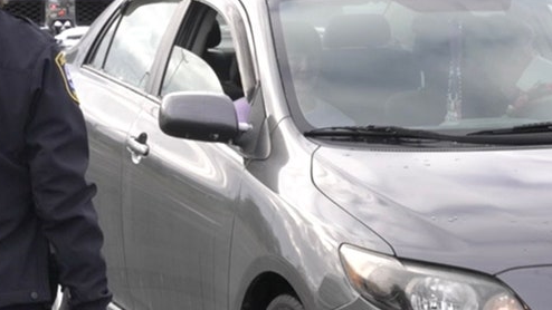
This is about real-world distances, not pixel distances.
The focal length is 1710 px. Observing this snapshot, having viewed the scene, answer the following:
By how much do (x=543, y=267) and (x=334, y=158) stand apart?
0.90 meters

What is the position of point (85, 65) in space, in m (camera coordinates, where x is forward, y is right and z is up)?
(7.19, -0.79, 0.38)

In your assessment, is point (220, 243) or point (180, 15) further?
point (180, 15)

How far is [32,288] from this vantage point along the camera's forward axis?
3.50 m

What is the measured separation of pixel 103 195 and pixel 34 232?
294 cm

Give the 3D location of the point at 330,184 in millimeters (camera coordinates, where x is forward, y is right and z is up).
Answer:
(4884, 155, -84)

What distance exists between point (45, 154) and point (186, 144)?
2.33 m

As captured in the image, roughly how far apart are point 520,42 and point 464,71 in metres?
0.30

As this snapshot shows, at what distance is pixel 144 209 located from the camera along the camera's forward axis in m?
6.00

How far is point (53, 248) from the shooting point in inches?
141

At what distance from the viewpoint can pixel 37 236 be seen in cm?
356

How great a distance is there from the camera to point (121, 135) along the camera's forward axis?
6.34 meters

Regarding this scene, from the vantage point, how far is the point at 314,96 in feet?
17.9

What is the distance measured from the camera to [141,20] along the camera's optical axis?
681 centimetres

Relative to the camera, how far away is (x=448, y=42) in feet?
18.9

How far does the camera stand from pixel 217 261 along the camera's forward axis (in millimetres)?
5316

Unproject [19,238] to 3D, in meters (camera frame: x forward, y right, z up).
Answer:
(3.52, -0.52, -0.17)

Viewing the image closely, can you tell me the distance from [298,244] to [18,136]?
1420 millimetres

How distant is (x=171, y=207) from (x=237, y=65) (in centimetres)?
53
